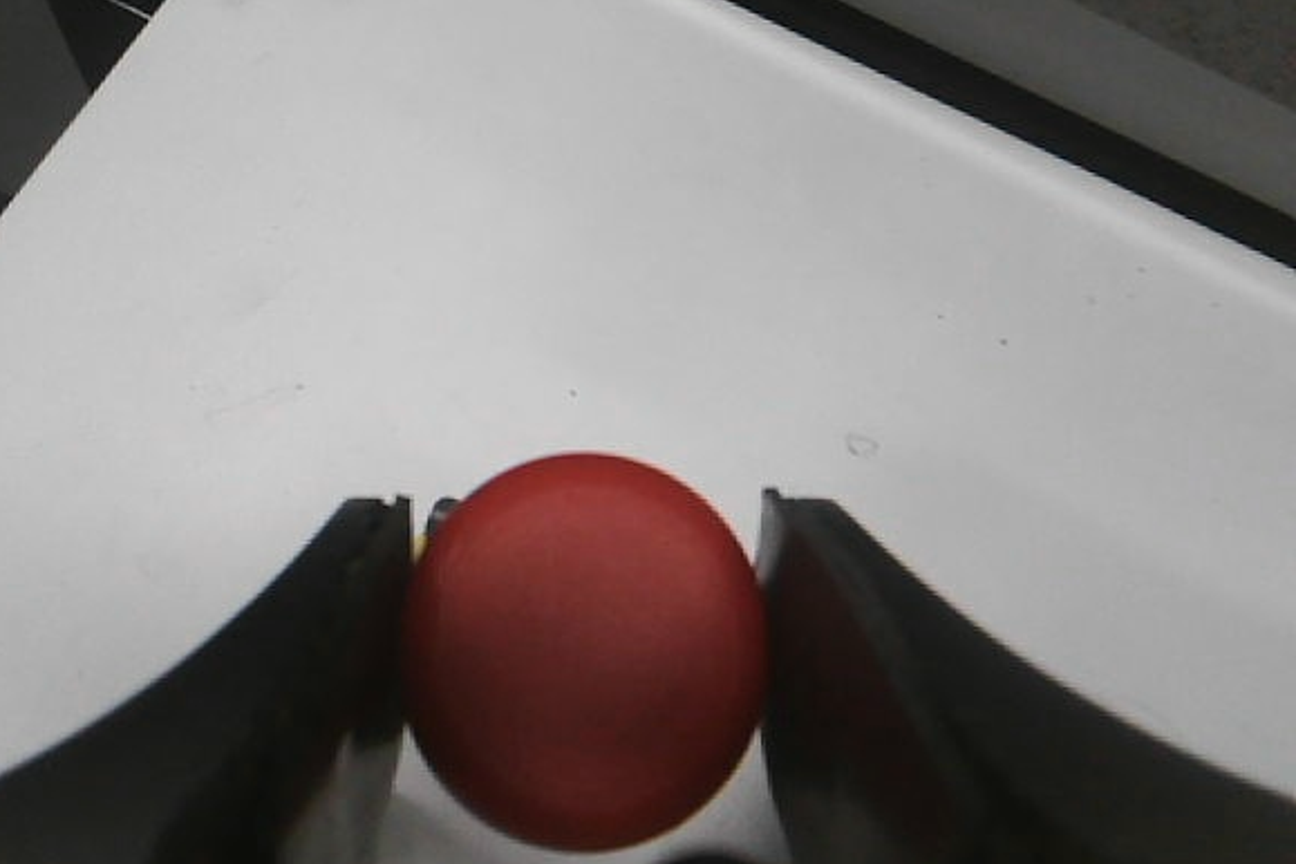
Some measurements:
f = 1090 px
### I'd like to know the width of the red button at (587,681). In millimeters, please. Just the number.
36

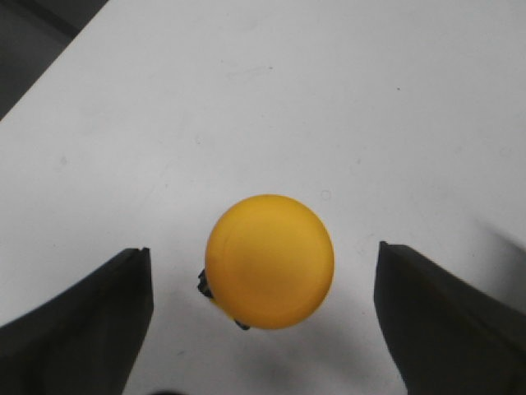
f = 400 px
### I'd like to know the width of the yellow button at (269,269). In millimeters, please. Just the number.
38

